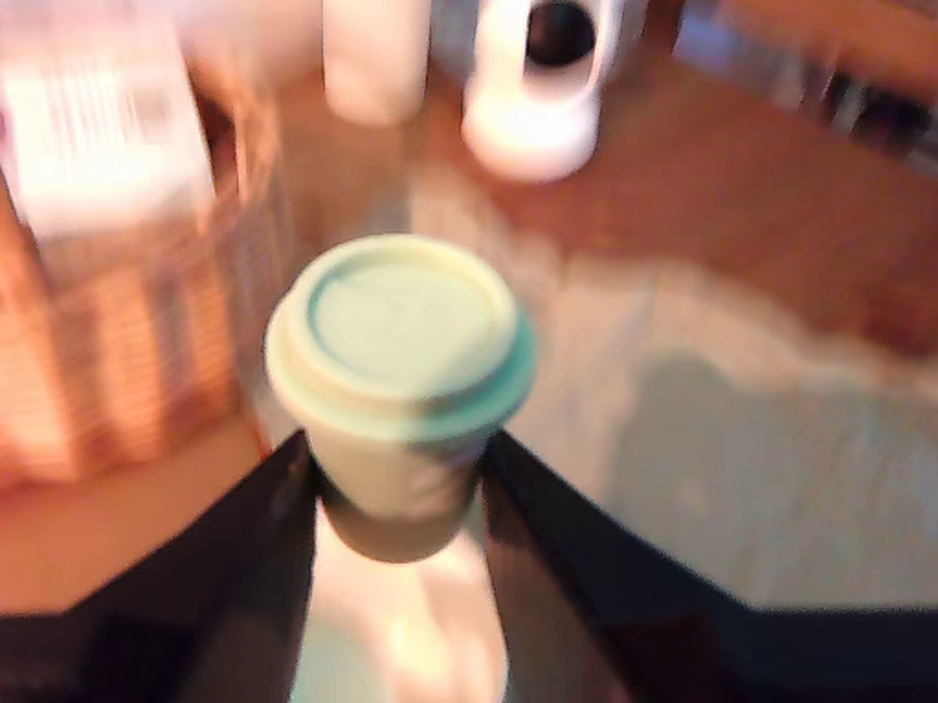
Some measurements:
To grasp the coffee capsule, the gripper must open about 32 mm.
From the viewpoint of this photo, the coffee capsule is 101 mm away.
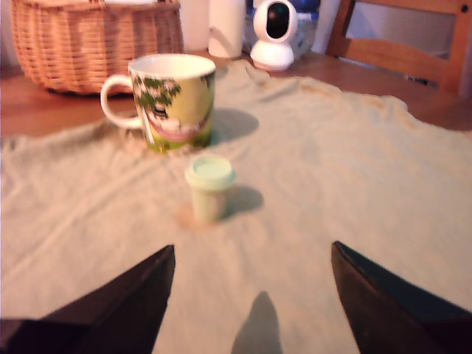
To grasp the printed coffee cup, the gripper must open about 106 mm.
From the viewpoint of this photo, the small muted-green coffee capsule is 222 mm away.
